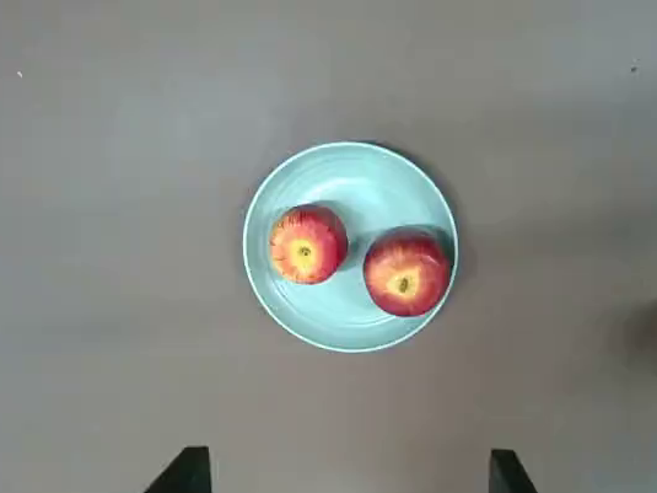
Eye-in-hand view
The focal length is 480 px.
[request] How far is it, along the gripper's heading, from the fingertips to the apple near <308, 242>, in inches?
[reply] 10.0
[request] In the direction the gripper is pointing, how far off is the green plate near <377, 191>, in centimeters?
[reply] 30.0
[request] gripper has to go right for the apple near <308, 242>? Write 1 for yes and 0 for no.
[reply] 0
